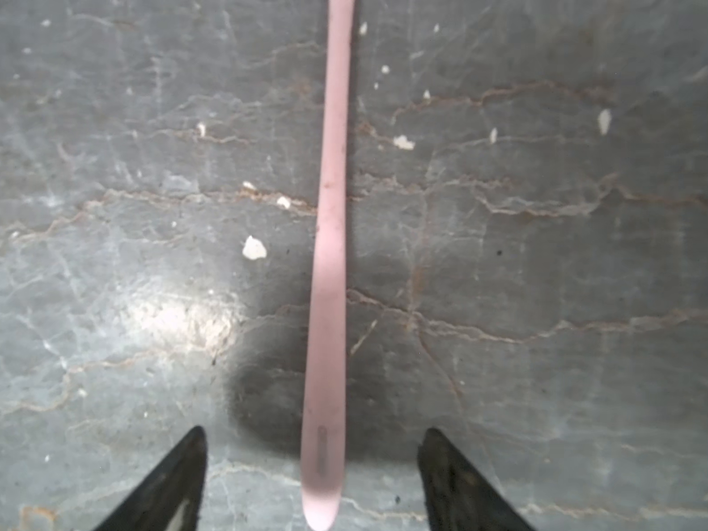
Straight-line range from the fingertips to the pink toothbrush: 2.5 centimetres.
